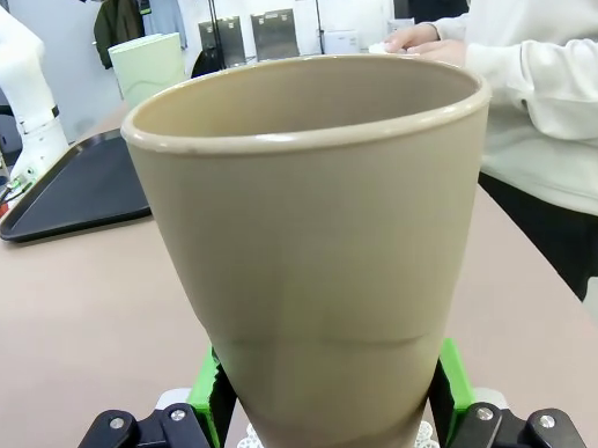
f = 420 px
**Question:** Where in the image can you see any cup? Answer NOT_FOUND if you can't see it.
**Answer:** column 310, row 251

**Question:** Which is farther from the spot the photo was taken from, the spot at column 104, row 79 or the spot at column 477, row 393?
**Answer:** spot at column 104, row 79

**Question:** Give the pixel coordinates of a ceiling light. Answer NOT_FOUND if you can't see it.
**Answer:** NOT_FOUND

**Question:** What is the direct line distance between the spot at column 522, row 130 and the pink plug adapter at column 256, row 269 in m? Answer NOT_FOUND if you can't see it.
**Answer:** NOT_FOUND

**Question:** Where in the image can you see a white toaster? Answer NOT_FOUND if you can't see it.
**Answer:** NOT_FOUND

